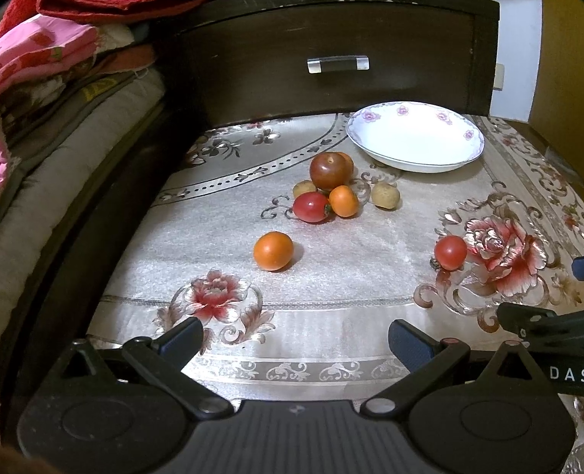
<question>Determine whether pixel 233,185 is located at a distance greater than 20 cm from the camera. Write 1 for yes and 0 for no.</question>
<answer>1</answer>
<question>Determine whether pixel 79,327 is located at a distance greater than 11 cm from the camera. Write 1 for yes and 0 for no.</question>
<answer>1</answer>
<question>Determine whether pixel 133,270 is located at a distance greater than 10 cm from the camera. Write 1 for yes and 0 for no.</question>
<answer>1</answer>
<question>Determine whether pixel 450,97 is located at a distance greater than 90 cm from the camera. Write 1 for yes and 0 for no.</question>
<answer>0</answer>
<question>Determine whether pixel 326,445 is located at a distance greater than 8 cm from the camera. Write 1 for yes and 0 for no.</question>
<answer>0</answer>
